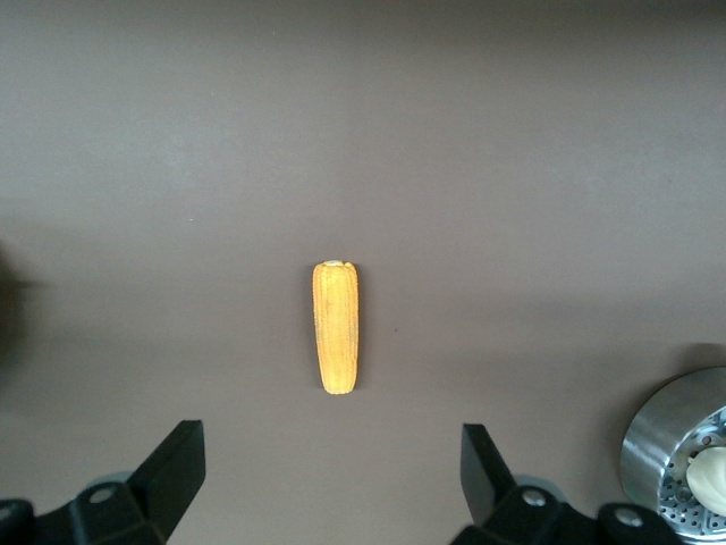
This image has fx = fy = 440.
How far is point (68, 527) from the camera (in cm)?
9.9
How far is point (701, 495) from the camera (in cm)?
51.9
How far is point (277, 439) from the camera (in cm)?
56.2
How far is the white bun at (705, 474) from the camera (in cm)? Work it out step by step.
Physical size ~ 6.7 cm
Endpoints: (705, 449), (705, 508)
Apparent size = 508 - 449 = 59 px
Distance = focal length * physical size / apparent size = 440 * 6.7 / 59 = 50.0 cm
